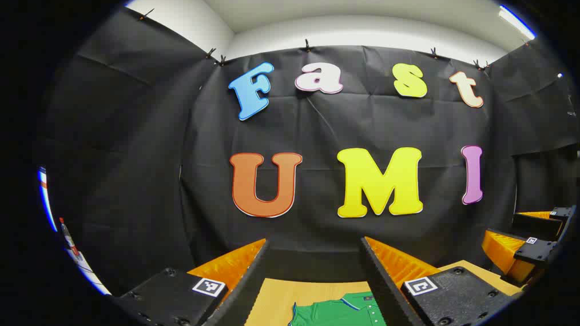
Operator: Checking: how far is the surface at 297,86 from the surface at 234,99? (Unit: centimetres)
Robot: 32.5
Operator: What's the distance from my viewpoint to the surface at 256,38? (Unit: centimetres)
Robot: 110.7
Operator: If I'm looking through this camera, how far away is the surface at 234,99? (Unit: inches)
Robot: 33.8
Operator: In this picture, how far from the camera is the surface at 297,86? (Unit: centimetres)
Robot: 79.3
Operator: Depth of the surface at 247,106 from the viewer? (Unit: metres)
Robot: 0.828
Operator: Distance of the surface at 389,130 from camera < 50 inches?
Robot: yep
